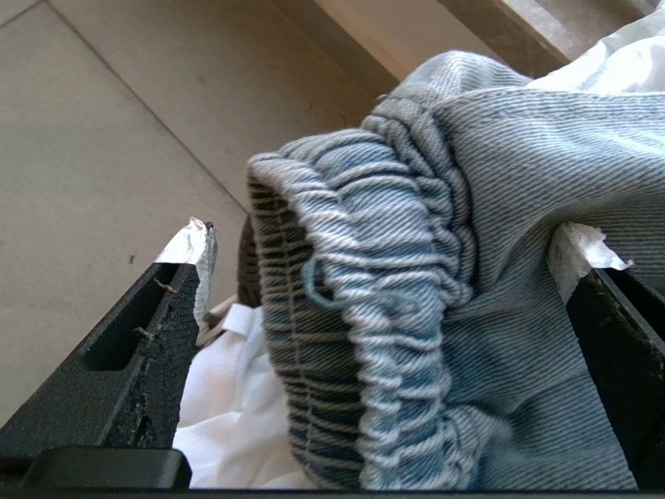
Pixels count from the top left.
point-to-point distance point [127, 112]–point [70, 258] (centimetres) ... 21
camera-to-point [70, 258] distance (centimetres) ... 59
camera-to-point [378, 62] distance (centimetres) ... 58
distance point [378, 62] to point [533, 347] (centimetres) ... 53
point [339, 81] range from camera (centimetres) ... 65
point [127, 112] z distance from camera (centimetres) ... 64
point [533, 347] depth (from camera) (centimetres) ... 11
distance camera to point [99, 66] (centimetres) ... 65
